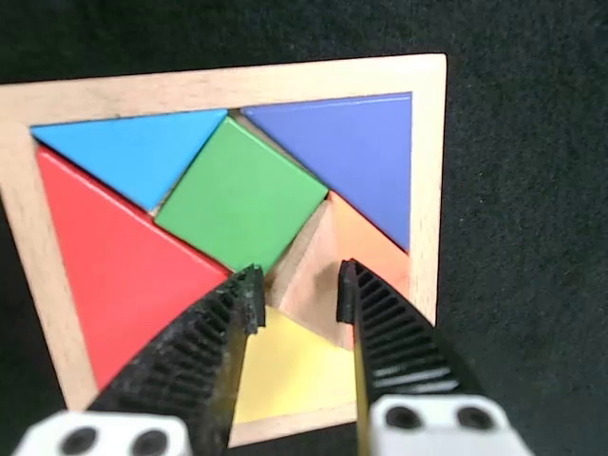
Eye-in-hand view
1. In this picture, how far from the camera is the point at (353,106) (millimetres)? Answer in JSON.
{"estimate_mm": 123}
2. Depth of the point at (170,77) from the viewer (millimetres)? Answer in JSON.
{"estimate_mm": 112}
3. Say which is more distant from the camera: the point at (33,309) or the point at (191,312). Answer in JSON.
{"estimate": "point at (33,309)"}
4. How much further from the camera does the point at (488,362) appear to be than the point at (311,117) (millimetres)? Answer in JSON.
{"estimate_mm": 53}
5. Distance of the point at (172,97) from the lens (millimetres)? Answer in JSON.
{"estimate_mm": 113}
